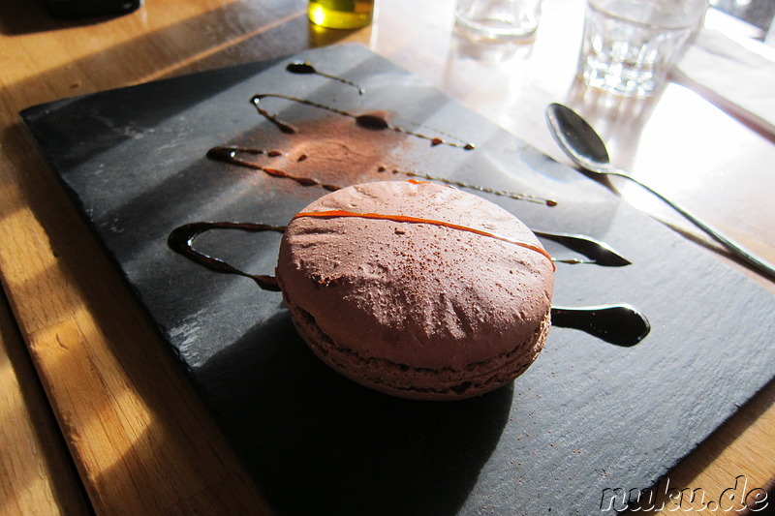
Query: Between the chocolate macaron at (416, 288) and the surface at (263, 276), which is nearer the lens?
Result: The chocolate macaron at (416, 288)
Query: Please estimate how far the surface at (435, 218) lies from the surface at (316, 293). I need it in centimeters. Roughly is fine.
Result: About 4 centimeters
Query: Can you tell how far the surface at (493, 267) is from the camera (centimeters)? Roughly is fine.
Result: About 22 centimeters
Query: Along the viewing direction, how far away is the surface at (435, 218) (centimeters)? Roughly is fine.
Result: About 23 centimeters
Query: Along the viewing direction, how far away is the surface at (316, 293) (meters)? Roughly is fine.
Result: About 0.21 meters
